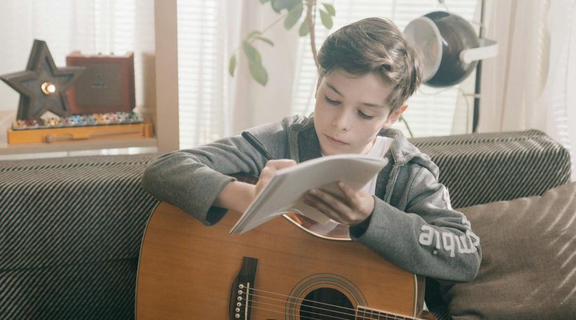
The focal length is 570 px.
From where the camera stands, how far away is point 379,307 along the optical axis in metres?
1.09

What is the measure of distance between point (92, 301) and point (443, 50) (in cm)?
125

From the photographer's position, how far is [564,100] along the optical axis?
2.26m

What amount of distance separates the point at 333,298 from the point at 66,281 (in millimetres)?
607

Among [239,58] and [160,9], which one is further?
[239,58]

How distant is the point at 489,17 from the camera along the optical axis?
2.43 meters

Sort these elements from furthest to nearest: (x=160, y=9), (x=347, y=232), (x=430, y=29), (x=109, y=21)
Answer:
(x=109, y=21)
(x=430, y=29)
(x=160, y=9)
(x=347, y=232)

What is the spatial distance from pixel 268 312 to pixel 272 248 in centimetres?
13

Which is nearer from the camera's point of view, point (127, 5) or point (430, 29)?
point (430, 29)

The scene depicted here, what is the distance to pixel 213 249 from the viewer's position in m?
1.15

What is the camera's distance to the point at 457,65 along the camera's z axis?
1.81 m

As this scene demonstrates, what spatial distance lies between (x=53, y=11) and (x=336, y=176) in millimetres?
1581

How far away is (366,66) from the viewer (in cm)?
118

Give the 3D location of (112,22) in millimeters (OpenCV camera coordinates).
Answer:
(-656, -515, 2111)

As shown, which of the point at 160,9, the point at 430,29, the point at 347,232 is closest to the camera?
the point at 347,232

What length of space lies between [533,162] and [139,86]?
1.21 meters

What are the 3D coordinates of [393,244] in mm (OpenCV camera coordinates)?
(200, 159, 1069)

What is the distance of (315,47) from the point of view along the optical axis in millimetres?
2203

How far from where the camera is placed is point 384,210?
1085 mm

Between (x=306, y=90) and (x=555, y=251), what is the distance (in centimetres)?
144

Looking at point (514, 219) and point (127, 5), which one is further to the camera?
point (127, 5)

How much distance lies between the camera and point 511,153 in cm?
151

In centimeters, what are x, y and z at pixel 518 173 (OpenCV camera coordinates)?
(62, 4, 151)
